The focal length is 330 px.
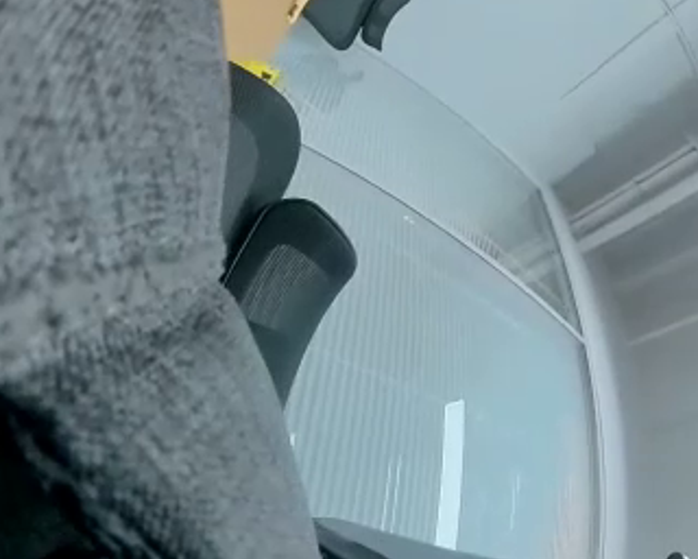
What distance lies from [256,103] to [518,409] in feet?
3.201

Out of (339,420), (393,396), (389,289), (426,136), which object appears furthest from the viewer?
(426,136)

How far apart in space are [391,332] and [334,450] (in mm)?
292

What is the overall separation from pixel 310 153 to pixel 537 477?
109.9cm

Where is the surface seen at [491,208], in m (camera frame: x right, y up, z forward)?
(0.585, 0.301, 1.368)

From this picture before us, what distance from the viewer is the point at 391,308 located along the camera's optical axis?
2.479 ft

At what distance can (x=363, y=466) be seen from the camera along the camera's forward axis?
0.535 metres

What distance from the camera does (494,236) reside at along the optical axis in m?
1.243

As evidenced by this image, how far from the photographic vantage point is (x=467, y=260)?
1039mm

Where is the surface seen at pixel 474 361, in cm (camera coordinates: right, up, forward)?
(33.6, -20.5, 84.7)

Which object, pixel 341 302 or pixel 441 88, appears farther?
pixel 441 88

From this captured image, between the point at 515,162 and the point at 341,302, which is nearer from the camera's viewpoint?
the point at 341,302

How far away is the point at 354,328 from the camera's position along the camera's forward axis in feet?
2.193

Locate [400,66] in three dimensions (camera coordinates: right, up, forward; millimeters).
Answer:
(281, 1071, 1610)

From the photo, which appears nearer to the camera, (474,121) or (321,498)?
(321,498)

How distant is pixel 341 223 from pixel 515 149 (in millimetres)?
1714

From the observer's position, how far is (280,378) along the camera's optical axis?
0.412 m

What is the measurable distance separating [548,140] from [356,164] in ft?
5.416

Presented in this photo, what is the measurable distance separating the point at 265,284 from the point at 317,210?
0.318 feet

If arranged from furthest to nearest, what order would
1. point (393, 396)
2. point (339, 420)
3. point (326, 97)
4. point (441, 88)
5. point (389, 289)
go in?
point (441, 88) > point (326, 97) > point (389, 289) > point (393, 396) > point (339, 420)

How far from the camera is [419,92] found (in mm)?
1592

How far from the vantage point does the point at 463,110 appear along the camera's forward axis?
1.784 meters

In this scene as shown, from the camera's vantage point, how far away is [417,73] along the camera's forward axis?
1.644 meters
